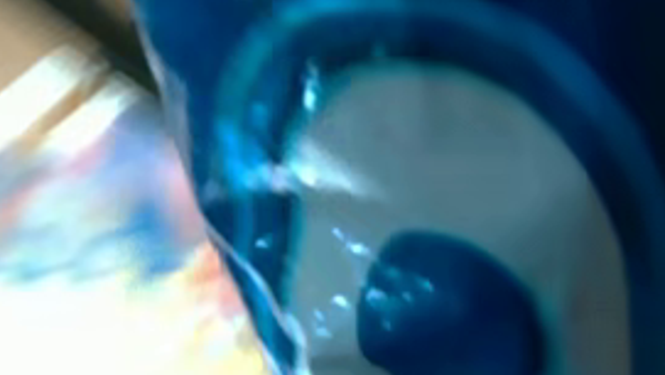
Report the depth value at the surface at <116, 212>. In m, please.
Roughly 1.069 m from the viewpoint.

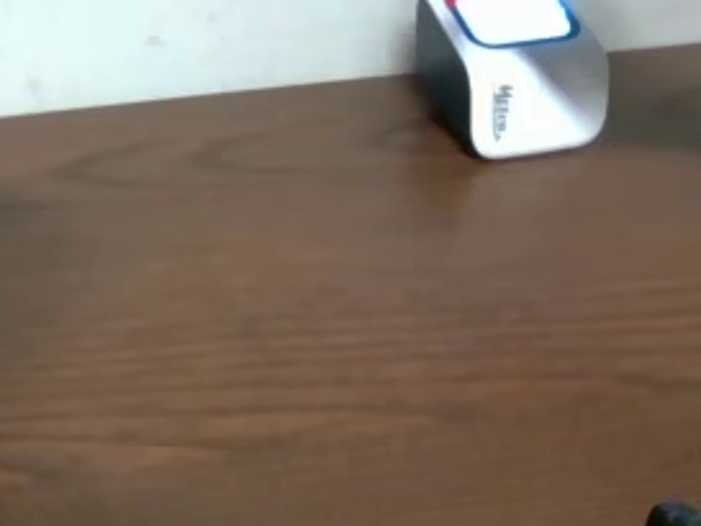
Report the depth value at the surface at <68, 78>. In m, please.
Roughly 0.571 m from the viewpoint.

